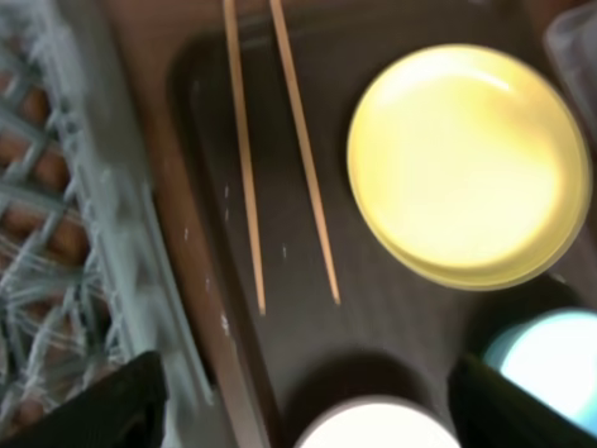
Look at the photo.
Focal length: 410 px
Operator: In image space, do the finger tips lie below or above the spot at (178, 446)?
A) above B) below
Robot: A
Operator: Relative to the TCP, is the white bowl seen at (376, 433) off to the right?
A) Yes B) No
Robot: A
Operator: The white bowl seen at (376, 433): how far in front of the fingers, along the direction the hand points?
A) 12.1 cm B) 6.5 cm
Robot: A
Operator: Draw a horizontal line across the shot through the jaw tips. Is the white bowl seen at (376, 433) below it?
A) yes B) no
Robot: A
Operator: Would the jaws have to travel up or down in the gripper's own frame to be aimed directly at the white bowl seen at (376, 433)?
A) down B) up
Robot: A
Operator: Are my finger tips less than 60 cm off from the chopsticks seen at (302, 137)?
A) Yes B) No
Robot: A
